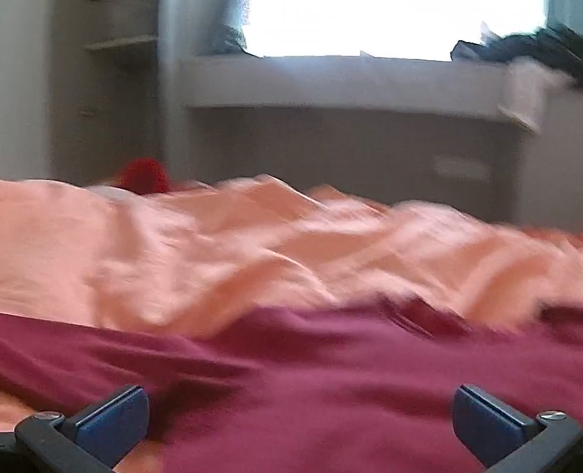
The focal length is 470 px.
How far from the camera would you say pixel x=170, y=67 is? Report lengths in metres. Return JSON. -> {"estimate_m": 1.701}
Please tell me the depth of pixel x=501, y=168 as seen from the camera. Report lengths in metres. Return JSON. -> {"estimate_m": 2.013}
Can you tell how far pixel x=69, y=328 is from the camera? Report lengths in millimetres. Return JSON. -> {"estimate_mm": 342}
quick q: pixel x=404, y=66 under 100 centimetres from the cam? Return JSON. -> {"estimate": false}
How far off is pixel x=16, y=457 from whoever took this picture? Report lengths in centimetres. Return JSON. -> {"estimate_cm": 7.8}
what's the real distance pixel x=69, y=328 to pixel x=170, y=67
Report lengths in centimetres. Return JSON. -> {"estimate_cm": 156.9}
